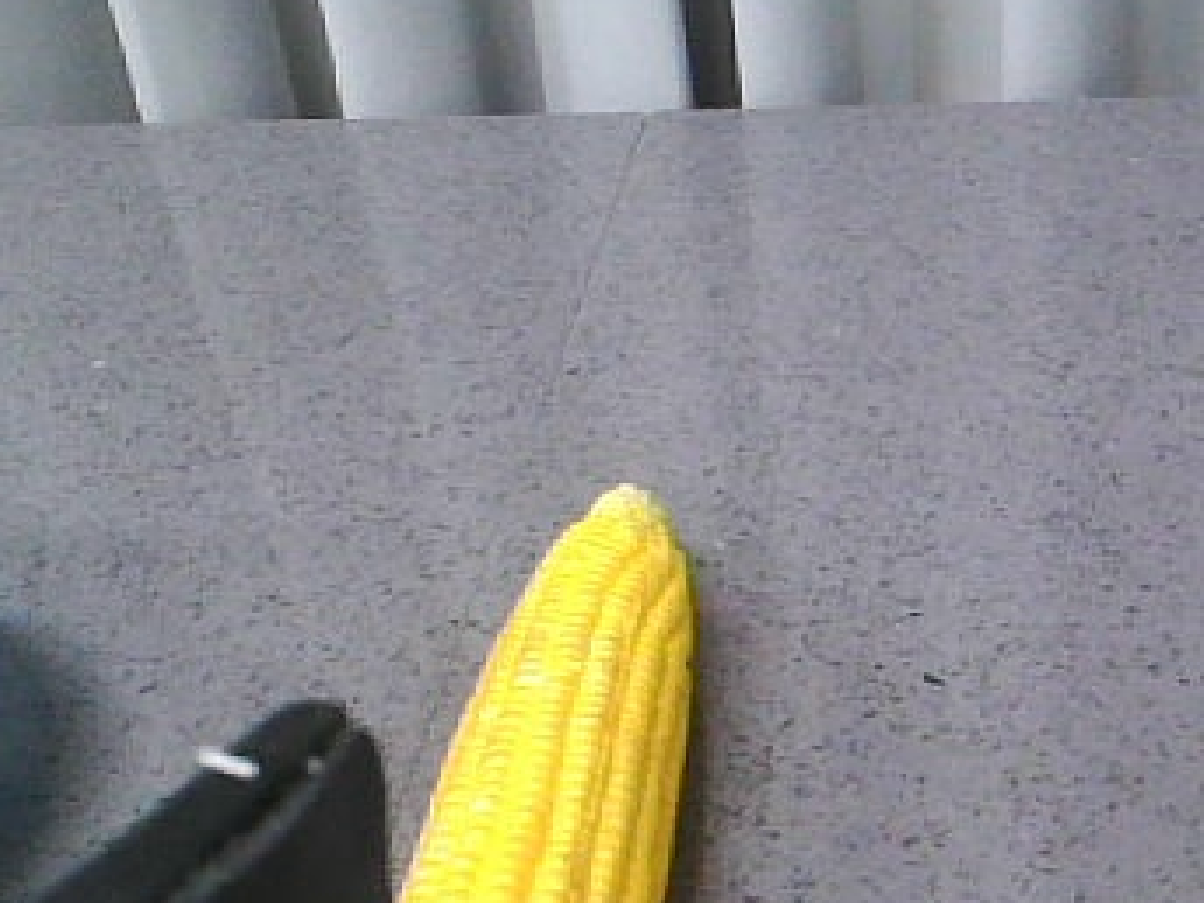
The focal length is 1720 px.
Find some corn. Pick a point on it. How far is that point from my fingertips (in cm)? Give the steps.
Where the fingertips would meet: at (900, 814), depth ≈ 11.7 cm
Corn: at (544, 852), depth ≈ 32.6 cm
Ahead = object depth - fingertip depth = 32.6 - 11.7 = 20.9 cm
Right of the fingertips ≈ -6.2 cm
Down from the fingertips ≈ 6.4 cm
Distance = √(ahead² + right² + down²) = √(20.9² + (-6.2)² + 6.4²) = 22.7 cm
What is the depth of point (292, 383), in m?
0.565
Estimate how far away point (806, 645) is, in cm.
44.3
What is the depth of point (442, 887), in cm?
32.0
